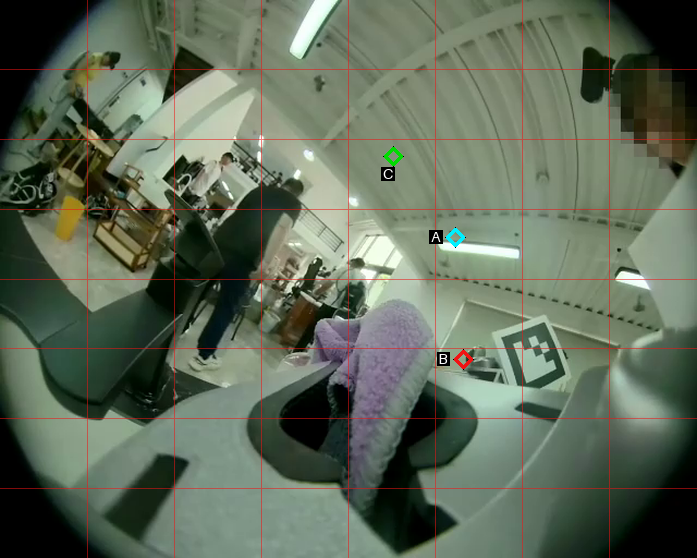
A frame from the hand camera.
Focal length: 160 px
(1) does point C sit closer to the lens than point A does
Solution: yes
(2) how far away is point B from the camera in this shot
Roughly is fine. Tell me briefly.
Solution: Along the camera's viewing axis, point B is 2.9 m out.
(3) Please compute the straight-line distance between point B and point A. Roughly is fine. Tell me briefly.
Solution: Point A lies at a distance from point B of about 2.5 m.
